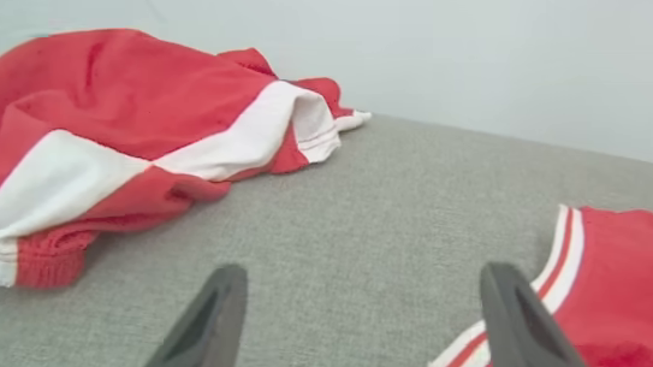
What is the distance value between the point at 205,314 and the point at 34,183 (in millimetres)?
178

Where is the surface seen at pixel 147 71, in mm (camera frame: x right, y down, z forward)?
(-108, -67, 378)

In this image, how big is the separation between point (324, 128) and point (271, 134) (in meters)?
0.044

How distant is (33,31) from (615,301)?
2.261 ft

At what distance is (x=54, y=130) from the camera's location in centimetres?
26.1

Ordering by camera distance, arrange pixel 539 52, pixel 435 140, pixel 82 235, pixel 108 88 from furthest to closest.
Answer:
pixel 539 52
pixel 435 140
pixel 108 88
pixel 82 235

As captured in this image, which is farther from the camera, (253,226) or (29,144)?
(253,226)

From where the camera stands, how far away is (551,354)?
81 mm

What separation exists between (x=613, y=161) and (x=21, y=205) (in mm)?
400

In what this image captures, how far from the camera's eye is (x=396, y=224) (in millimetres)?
311

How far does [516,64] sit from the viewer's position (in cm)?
62.1

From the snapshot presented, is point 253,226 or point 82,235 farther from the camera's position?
point 253,226

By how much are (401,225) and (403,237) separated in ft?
0.038

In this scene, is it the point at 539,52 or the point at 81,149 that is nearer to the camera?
the point at 81,149

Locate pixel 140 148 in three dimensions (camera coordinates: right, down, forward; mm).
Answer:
(-98, -17, 322)

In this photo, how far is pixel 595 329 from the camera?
0.703 feet

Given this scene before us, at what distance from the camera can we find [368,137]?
1.395 feet

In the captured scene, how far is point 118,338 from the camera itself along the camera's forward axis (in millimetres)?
231

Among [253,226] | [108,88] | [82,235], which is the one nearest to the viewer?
[82,235]

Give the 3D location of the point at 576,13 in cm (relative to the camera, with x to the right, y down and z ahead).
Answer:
(25.2, -16.8, 59.4)

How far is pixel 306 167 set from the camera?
0.364 m

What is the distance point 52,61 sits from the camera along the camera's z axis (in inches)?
14.24

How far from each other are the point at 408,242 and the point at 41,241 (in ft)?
0.550
